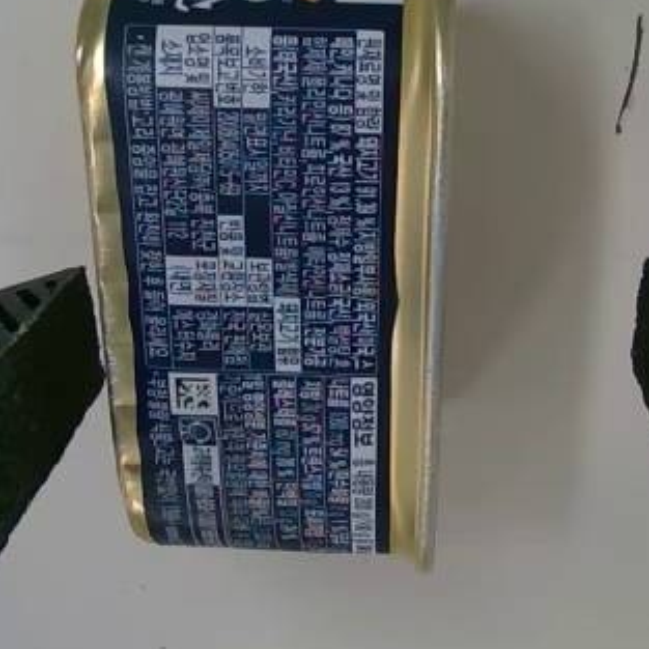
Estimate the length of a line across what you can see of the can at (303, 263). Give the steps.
True size ≈ 4.9 cm
Opposite edges: (96, 263), (442, 263)
Apparent size = 442 − 96 = 346 px
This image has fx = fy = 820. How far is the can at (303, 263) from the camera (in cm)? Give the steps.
Distance from the camera = focal length × true size / apparent size = 820 × 4.9 / 346 = 11.6 cm
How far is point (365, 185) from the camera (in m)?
0.11
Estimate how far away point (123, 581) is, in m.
0.20
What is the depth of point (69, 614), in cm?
19.8
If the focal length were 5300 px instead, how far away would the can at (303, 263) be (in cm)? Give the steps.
Distance from the camera = focal length × true size / apparent size = 5300 × 4.9 / 346 = 75.1 cm
